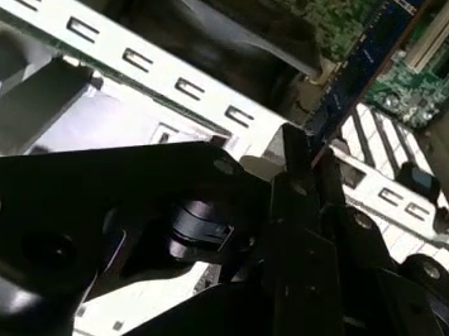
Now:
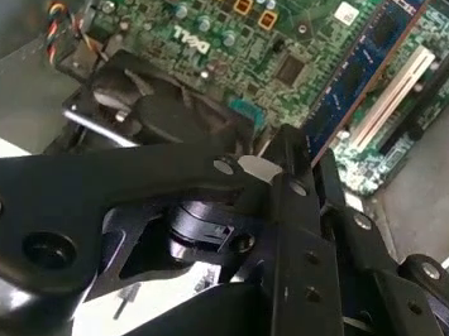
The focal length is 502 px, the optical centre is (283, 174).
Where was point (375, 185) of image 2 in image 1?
[429, 115]
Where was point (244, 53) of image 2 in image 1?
out of view
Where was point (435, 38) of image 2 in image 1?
out of view
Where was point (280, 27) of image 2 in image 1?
out of view
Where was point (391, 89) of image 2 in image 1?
out of view
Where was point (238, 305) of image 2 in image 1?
on the gripper
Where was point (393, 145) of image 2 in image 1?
out of view
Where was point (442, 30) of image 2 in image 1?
out of view
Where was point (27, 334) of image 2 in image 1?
on the gripper
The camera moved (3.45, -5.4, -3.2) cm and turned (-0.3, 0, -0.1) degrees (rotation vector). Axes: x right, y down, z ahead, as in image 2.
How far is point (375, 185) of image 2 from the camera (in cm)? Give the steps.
Match in image 1: (429, 115)
Lens distortion: small
With the camera's turn undone = (429, 115) rotated by (0.3, 0, 0.1) degrees = (429, 113)
Shift in y = 113 - 185 = -72 px
Pixels from centre = 113 - 174 = -61 px
Depth = (focal length * move down - pixels from centre * move ahead) / shift = (502 * (-5.4) - (-61) * (-3.2)) / (-72) = (-2710.8 - 195.2) / (-72) = -2906 / (-72) = 40.4 cm
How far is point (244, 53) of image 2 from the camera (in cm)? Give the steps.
Match in image 1: out of view, so can't triangulate
Estimated depth: about 34.8 cm
